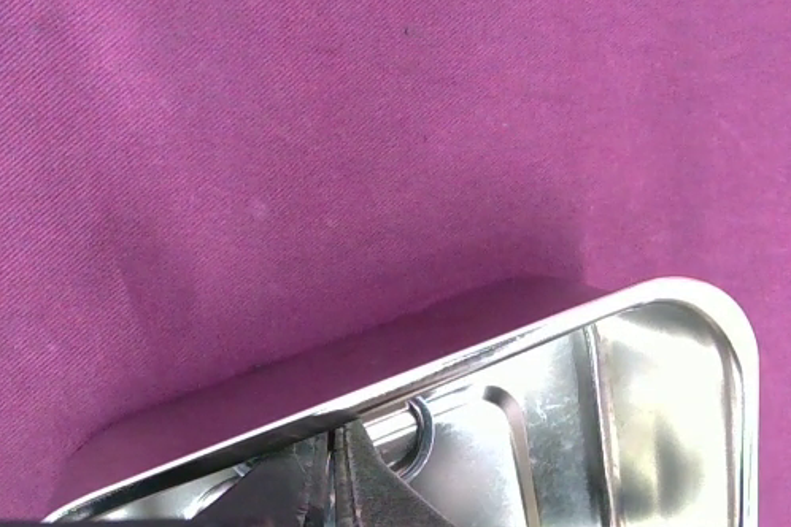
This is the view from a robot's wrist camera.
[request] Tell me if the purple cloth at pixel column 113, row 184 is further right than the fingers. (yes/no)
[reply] No
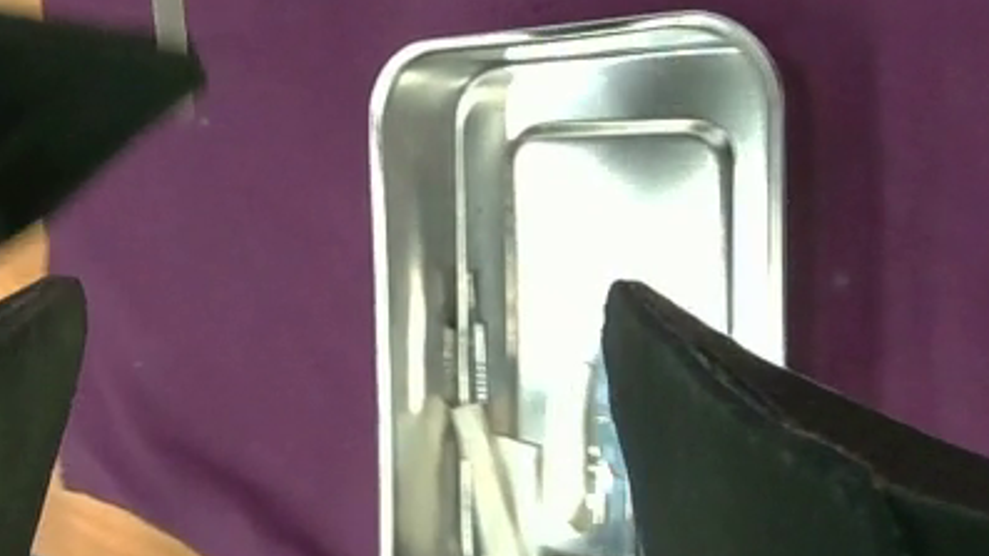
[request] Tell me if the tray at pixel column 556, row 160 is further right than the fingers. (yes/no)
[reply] Yes
